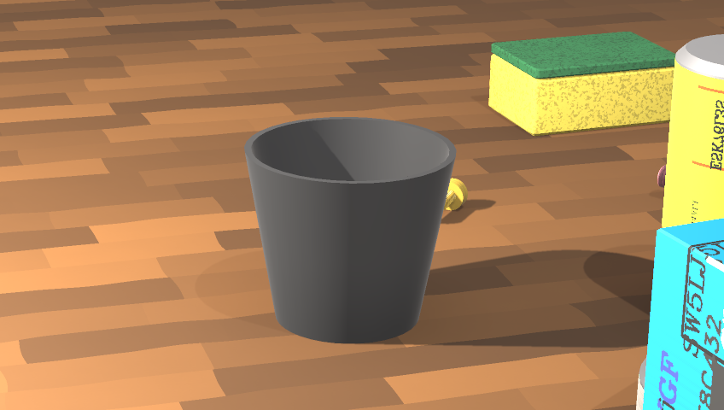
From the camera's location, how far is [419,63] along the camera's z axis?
4.013 ft

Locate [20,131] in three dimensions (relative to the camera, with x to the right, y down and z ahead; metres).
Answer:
(-0.195, -0.042, 1.072)

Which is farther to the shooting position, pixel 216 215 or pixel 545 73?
pixel 545 73

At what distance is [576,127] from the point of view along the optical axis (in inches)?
42.85

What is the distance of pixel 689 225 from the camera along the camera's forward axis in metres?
0.593

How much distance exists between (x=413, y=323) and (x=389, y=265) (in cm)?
4.2

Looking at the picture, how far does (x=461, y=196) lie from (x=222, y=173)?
0.448 feet

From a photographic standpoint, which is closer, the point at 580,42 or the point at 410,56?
the point at 580,42

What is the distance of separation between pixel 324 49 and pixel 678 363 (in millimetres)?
689

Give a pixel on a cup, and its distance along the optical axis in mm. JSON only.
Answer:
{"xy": [348, 231], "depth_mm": 775}

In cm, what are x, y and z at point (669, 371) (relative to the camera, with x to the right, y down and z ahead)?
(9.7, 5.3, 59.5)

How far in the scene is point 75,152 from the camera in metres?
1.038

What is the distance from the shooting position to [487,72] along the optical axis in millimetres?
1207

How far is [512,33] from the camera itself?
4.265 ft

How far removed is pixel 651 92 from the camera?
3.607ft

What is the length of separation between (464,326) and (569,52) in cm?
32.3

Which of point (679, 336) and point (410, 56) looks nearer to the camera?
point (679, 336)

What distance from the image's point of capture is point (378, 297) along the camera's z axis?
794 millimetres
